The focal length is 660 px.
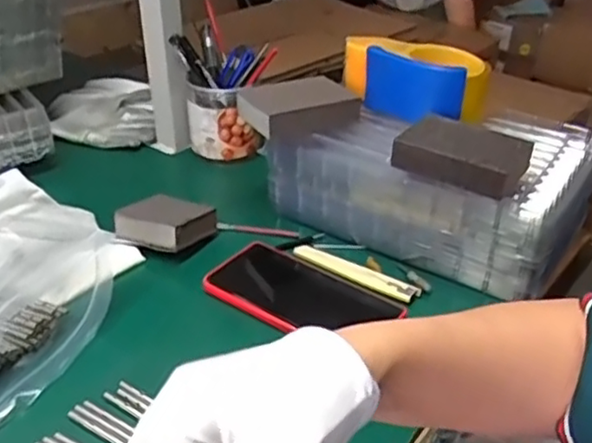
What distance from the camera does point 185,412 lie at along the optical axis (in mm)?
234

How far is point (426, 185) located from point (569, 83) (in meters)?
1.815

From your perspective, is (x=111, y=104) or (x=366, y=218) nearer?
(x=366, y=218)

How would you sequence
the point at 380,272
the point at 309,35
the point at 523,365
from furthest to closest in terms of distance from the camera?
the point at 309,35, the point at 380,272, the point at 523,365

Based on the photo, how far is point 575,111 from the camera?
144.6 cm

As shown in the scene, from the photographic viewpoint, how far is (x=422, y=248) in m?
0.590

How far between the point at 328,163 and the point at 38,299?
10.62 inches

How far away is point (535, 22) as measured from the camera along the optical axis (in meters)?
1.856

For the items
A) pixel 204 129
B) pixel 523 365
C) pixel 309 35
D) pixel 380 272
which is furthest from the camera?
pixel 309 35

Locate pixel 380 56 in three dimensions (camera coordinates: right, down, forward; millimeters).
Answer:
(81, -157, 637)

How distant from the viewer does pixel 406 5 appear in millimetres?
1745

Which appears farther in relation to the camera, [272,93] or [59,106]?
[59,106]

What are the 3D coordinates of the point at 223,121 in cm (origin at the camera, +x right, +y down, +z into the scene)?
(-7.7, -10.7, 73.2)

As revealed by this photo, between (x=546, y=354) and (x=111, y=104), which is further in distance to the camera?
(x=111, y=104)

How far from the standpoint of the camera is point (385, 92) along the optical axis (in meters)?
0.641

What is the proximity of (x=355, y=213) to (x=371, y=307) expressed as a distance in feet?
0.331

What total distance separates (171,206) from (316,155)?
0.472 ft

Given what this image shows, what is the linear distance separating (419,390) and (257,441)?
10.5 centimetres

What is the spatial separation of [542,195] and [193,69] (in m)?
0.385

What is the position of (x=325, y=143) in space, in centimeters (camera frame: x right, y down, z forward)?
(2.8, -7.1, 60.8)

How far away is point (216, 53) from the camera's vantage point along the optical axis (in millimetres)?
758

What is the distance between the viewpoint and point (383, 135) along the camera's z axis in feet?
2.050

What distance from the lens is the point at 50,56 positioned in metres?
0.754
